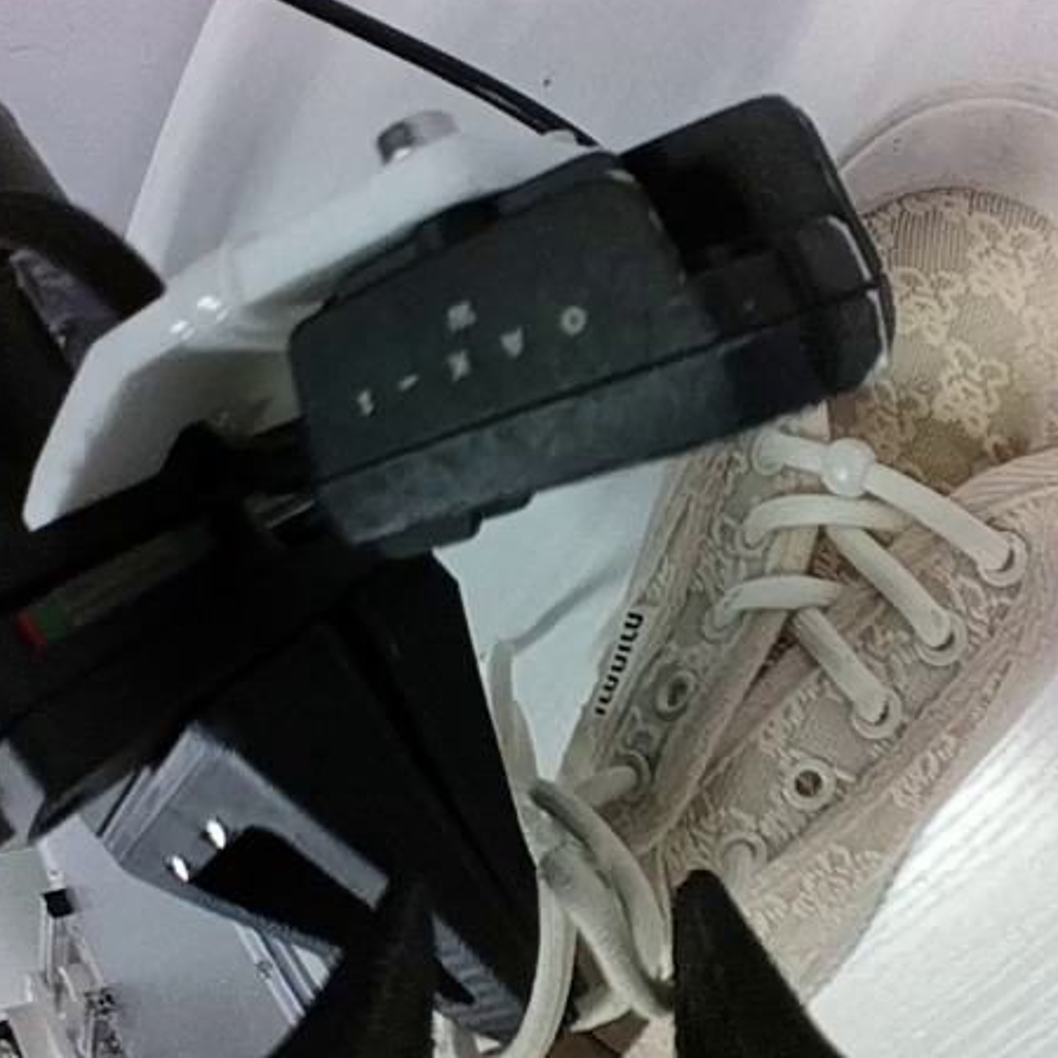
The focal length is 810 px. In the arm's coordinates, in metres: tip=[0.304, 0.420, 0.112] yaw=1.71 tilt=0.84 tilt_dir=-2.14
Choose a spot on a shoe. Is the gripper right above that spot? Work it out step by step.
Shoe: pixel (873, 574)
Where the gripper would land: (574, 901)
Error right in the picture ≈ 0.020 m
Error up in the picture ≈ 0.039 m
Picture right, in the arm's axes = (cos(yaw), sin(yaw)) = (cos(1.71), sin(1.71)) = (-0.139, 0.990)
Picture up, in the arm's axes = (-sin(yaw), cos(yaw)) = (-0.990, -0.139)
Move = error right × picture right + error up × picture up = 0.020 × (-0.139, 0.990) + 0.039 × (-0.990, -0.139) = (-0.041, 0.014) m
Target = tip + move = (0.304, 0.420) + (-0.041, 0.014) = (0.263, 0.434) m
Distance to move = √((-0.041)² + 0.014²) = 0.043 m
Lined up (within 0.02 m)? 0.043 ≥ 0.02, so no
